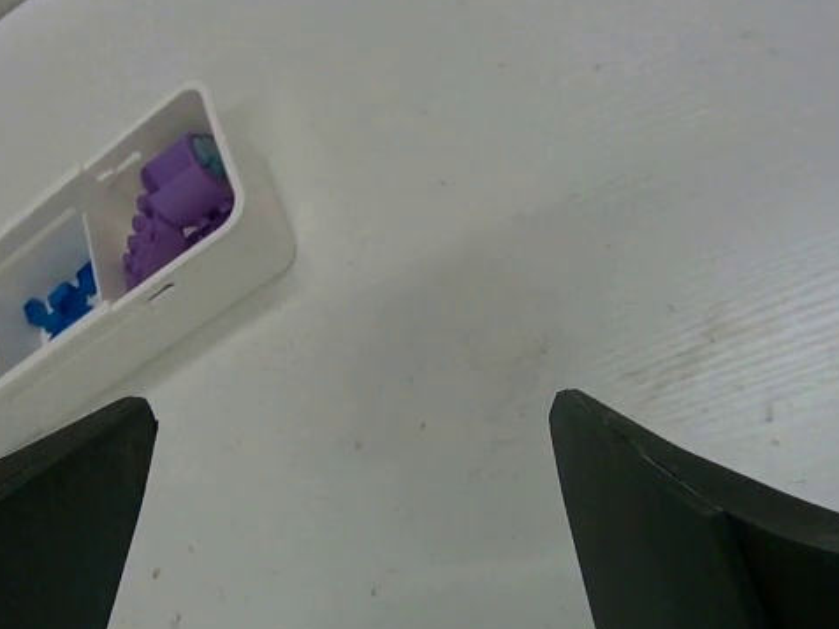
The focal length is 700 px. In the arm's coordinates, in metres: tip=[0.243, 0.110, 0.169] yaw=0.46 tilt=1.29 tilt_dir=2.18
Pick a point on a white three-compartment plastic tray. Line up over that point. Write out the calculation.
White three-compartment plastic tray: at (76, 225)
Going straight down, the gripper lands at: (547, 491)
Error right in the picture ~ -0.241 m
Error up in the picture ~ 0.161 m
Picture right, in the arm's axes = (cos(yaw), sin(yaw)) = (cos(0.46), sin(0.46)) = (0.896, 0.444)
Picture up, in the arm's axes = (-sin(yaw), cos(yaw)) = (-0.444, 0.896)
Move = error right * picture right + error up * picture up = -0.241 * (0.896, 0.444) + 0.161 * (-0.444, 0.896) = (-0.287, 0.037) m
Target = tip + move = (0.243, 0.110) + (-0.287, 0.037) = (-0.044, 0.147) m
Distance to move = sqrt((-0.287)**2 + 0.037**2) = 0.289 m
Lined up to begin with (within 0.02 m)? 0.289 >= 0.02, so no
